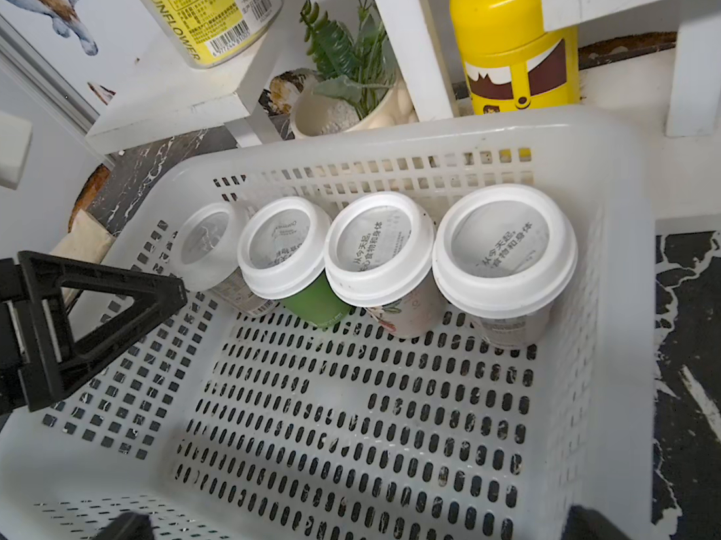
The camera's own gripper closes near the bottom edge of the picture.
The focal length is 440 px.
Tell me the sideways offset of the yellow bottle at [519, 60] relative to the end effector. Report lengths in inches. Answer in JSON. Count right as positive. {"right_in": 3.8}
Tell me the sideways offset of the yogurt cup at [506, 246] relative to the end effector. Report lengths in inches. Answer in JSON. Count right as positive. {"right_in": 3.0}
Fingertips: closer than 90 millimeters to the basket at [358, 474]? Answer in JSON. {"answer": false}
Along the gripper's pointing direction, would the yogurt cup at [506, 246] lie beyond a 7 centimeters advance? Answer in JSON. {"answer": true}
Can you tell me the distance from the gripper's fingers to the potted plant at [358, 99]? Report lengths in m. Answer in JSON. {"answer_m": 0.295}
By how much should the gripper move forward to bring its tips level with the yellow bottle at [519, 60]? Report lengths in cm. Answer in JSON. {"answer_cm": 23.6}
